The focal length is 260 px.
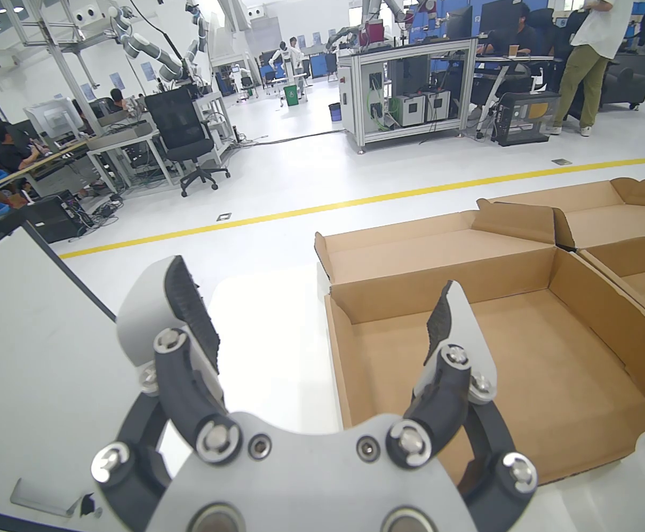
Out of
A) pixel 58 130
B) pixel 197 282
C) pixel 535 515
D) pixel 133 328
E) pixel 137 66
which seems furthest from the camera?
pixel 137 66

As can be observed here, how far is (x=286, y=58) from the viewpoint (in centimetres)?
556.8

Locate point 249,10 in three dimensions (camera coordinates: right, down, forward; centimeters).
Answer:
(-156.3, -548.4, 515.5)

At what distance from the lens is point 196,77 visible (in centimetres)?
348.4

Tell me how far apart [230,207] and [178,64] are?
211.1cm

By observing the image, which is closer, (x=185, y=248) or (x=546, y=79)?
(x=185, y=248)

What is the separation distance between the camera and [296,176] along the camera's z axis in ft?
9.210

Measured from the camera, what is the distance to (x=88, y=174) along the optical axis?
3.359 meters

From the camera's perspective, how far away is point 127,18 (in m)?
2.668

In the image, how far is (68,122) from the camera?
10.684 feet

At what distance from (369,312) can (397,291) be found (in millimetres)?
48

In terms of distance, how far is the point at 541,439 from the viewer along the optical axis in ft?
0.744

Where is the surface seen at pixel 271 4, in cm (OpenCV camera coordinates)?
(-105.0, -545.5, 501.3)

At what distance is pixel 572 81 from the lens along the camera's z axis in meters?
2.315

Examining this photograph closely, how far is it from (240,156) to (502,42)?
3.348 meters

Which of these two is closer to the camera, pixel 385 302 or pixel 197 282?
pixel 385 302

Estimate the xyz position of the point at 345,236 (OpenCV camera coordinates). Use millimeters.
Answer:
(52, -67, 582)

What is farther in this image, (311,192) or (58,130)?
(58,130)

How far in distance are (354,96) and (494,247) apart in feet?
9.714

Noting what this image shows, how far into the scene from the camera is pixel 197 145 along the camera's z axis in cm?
283.6

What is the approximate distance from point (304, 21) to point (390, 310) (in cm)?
701.4

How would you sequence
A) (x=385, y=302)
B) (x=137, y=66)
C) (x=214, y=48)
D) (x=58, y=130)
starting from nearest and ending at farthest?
(x=385, y=302) < (x=58, y=130) < (x=137, y=66) < (x=214, y=48)

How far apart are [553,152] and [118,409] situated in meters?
3.540
